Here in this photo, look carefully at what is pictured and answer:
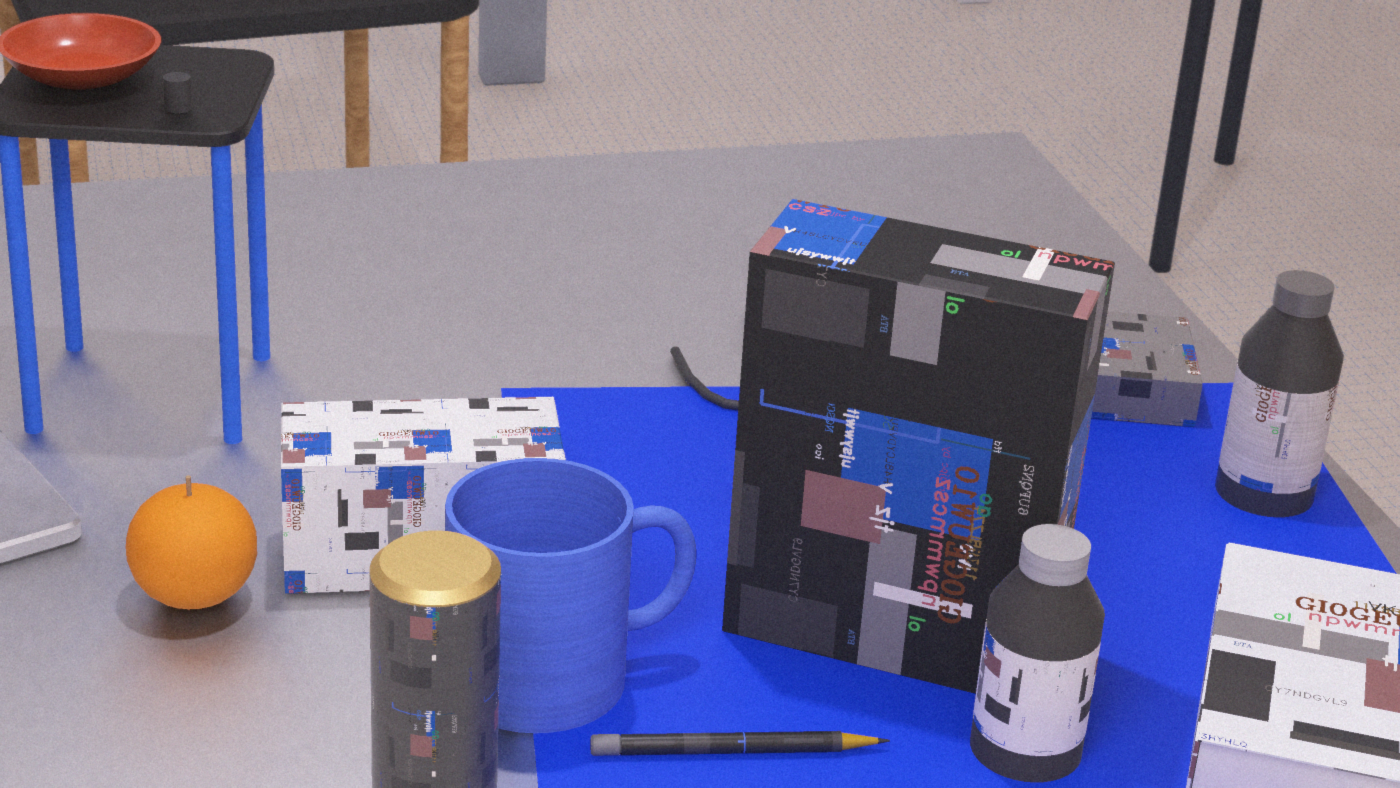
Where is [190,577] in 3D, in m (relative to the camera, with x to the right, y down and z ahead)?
(-0.240, 0.087, 1.138)

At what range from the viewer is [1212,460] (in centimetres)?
135.1

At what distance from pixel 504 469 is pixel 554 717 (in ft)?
0.384

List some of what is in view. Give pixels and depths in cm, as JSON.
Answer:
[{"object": "bowl", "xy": [79, 49], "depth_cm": 128.9}, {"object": "mug", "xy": [564, 591], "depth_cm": 106.2}]

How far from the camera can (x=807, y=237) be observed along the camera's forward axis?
109.2 centimetres

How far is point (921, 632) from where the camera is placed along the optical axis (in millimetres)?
1137

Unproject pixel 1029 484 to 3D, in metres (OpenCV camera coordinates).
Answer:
(0.148, 0.041, 1.082)

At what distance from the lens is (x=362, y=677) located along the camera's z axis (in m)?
1.128

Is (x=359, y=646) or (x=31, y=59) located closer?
(x=359, y=646)

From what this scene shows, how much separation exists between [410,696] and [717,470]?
0.367 metres

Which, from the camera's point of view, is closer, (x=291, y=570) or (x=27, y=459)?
(x=291, y=570)

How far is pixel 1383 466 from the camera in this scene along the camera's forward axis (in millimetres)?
2576

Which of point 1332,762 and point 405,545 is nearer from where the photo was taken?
point 405,545

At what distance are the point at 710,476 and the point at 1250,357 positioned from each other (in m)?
0.293

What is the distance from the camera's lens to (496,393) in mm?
1374

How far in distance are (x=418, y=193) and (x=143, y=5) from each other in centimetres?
79.0

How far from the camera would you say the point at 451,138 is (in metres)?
2.438

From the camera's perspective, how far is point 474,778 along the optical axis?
3.294 feet
